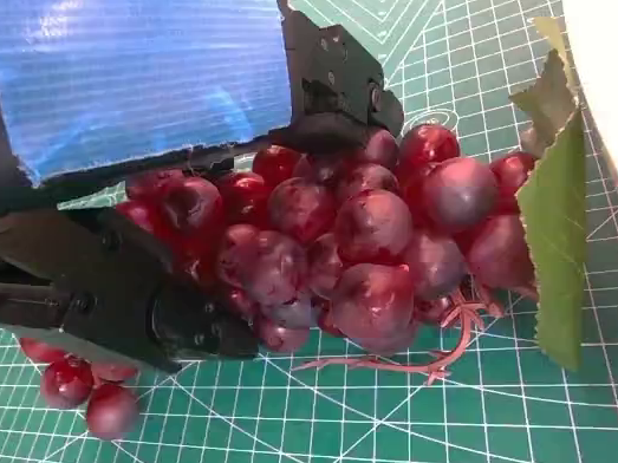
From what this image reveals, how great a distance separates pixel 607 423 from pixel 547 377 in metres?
0.015

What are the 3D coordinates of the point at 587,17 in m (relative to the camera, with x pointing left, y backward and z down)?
(-0.058, -0.099, -0.045)

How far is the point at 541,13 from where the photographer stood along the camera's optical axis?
0.604 feet

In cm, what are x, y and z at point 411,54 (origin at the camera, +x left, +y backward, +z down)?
(-4.5, -20.7, -7.8)

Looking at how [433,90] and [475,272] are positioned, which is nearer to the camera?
[475,272]

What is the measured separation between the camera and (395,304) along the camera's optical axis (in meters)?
0.103

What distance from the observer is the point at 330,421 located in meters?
0.136

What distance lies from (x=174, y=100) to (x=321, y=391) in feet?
0.354

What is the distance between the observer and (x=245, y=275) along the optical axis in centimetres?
10.2

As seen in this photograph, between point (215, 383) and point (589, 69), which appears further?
point (215, 383)

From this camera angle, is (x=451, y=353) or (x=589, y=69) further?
(x=451, y=353)

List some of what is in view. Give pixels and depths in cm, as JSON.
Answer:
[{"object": "grapes", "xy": [357, 242], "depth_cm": 10.6}]

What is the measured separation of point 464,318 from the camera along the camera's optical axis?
13.3cm

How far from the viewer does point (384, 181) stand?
0.117m

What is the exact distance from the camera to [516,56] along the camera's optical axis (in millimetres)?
179

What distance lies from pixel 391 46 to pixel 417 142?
0.115m

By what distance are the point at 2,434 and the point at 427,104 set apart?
0.748 feet

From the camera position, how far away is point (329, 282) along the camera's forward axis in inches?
4.39
